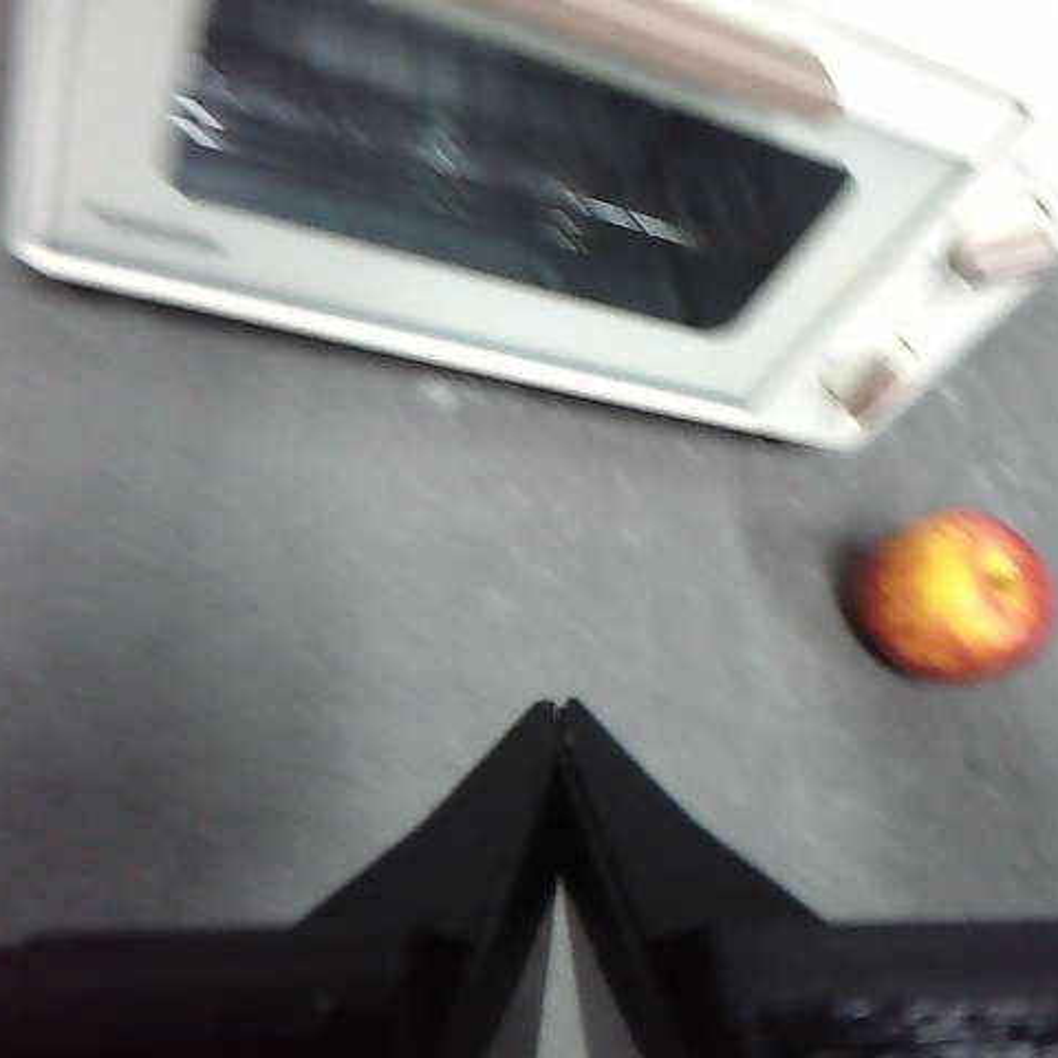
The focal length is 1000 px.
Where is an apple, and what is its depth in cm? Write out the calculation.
Location: (955, 591)
Edges: (872, 649), (1033, 548)
Apparent size = sqrt((1033 - 872)**2 + (649 - 548)**2) = 190 px
Physical size ~ 8.4 cm
Distance = focal length * physical size / apparent size = 1000 * 8.4 / 190 = 44.2 cm
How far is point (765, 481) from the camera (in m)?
0.49
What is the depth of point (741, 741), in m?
0.39
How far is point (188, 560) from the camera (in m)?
0.33
